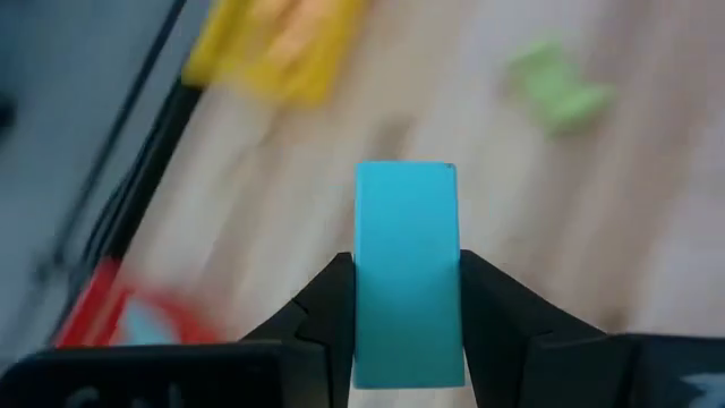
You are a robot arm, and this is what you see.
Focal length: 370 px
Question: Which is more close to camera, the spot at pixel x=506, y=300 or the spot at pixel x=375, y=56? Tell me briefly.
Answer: Should be the spot at pixel x=506, y=300.

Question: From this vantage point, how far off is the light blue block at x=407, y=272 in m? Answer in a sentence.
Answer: It's 0.093 metres away.

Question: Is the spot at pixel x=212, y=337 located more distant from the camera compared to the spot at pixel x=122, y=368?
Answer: Yes.

